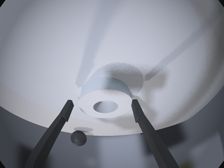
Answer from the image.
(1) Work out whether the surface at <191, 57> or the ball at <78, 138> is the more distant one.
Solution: Looks like the ball at <78, 138>.
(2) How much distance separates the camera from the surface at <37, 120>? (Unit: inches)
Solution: 7.9 inches.
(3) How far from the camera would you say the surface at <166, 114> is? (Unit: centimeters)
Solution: It's 22.0 centimeters away.
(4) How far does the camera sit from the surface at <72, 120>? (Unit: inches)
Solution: Roughly 7.1 inches.
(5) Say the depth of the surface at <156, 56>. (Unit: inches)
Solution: About 3.1 inches from the camera.
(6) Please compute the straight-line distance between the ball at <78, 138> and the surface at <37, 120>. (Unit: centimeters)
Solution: 17.2 centimeters
